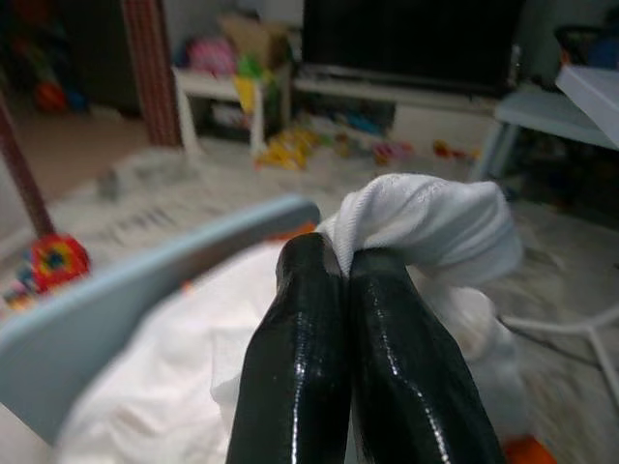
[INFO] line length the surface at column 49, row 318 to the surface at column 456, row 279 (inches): 14.0
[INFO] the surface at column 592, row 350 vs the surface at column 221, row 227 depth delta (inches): 27.3
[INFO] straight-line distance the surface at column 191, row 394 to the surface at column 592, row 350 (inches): 49.6
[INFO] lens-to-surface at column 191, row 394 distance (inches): 10.6
